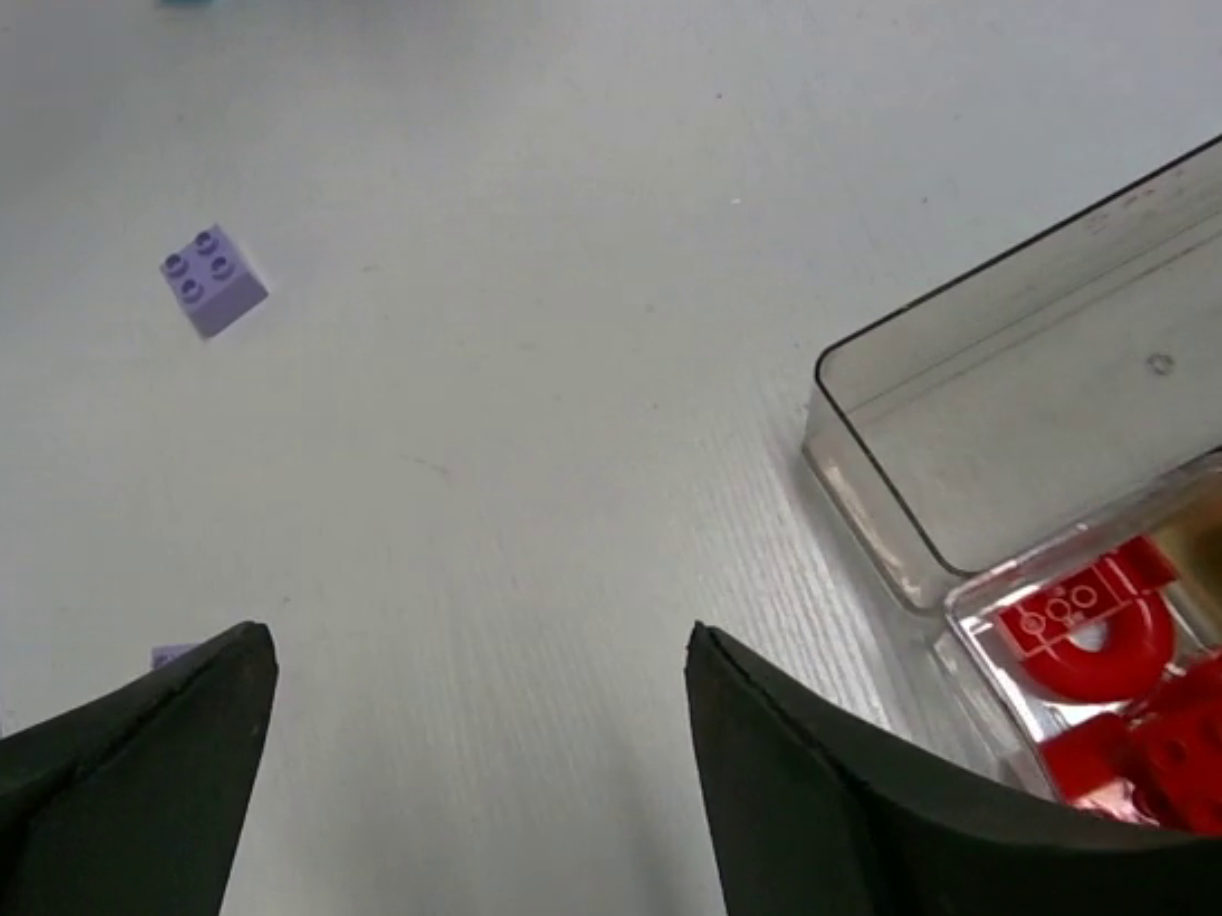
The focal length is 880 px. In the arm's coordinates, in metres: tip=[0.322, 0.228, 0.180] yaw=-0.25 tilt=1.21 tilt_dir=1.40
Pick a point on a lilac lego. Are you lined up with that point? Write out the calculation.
Lilac lego: at (215, 289)
Spot straight below the gripper: (590, 741)
Offset right in the image ~ -0.153 m
Offset up in the image ~ 0.185 m
Image right, in the arm's axes = (cos(yaw), sin(yaw)) = (cos(-0.25), sin(-0.25)) = (0.969, -0.247)
Image up, in the arm's axes = (-sin(yaw), cos(yaw)) = (0.247, 0.969)
Move = offset right * image right + offset up * image up = -0.153 * (0.969, -0.247) + 0.185 * (0.247, 0.969) = (-0.103, 0.217) m
Goal = tip + move = (0.322, 0.228) + (-0.103, 0.217) = (0.219, 0.445) m
Distance to move = sqrt((-0.103)**2 + 0.217**2) = 0.240 m
Lined up (within 0.02 m)? 0.240 >= 0.02, so no
